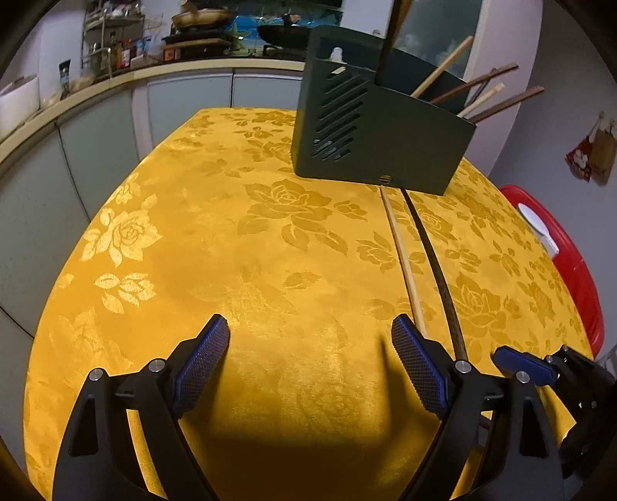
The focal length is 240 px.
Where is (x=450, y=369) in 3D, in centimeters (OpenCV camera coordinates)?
(5.2, 4.1, 6.7)

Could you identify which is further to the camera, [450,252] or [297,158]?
[297,158]

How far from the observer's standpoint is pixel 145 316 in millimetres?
115

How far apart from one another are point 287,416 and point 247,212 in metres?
0.153

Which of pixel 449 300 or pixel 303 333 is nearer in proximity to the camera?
pixel 303 333

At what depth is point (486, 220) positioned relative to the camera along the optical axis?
26.9 cm

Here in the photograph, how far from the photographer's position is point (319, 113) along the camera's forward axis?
190 millimetres

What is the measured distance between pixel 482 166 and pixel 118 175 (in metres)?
1.467

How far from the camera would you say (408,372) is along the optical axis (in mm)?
89

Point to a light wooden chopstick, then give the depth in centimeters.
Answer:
(403,258), 18.2 centimeters

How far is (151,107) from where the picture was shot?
0.663 metres

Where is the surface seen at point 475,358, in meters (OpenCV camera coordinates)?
(0.120, 0.074, 0.127)

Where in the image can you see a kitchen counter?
[116, 83]

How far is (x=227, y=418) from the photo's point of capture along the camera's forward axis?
0.089 metres

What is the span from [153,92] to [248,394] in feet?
3.452

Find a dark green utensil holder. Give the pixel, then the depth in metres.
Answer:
(382, 131), 0.209 metres

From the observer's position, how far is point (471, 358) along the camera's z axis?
12.7 centimetres

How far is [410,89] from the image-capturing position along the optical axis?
20.5 centimetres

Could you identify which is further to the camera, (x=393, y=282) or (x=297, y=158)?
(x=297, y=158)

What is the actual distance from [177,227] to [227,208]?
0.150 ft

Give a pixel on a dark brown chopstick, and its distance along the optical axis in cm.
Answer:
[434, 262], 18.7 cm
